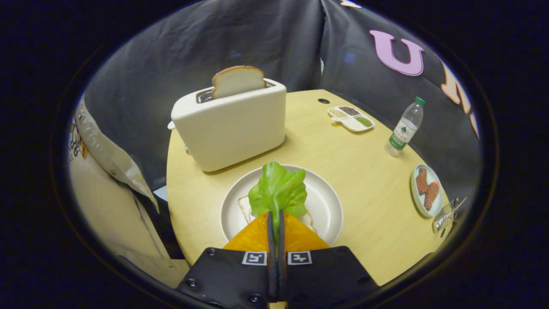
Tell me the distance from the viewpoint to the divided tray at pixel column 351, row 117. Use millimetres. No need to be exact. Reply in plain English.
I'd estimate 432 mm.
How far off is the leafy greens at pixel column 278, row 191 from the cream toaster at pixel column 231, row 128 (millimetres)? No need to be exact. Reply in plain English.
That's roughly 153 mm.
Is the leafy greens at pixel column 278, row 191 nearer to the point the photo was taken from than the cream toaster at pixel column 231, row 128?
Yep
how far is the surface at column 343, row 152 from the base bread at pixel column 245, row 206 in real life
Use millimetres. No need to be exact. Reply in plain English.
I'd say 281 mm.
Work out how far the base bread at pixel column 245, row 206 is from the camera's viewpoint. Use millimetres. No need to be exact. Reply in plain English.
Approximately 211 mm.
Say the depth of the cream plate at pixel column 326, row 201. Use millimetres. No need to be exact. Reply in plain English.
The cream plate at pixel column 326, row 201 sits about 236 mm away.
